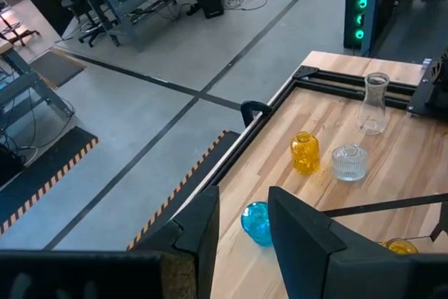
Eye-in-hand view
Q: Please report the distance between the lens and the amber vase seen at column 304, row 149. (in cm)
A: The depth of the amber vase seen at column 304, row 149 is 57 centimetres.
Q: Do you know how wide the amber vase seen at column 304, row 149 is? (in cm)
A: The breadth of the amber vase seen at column 304, row 149 is about 6 centimetres.
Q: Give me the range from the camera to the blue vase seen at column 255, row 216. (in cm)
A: Relative to the camera, the blue vase seen at column 255, row 216 sits at a depth of 49 centimetres.
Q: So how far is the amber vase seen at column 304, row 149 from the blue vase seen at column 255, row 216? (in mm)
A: Taking depth into account, the amber vase seen at column 304, row 149 and the blue vase seen at column 255, row 216 are 185 millimetres apart.
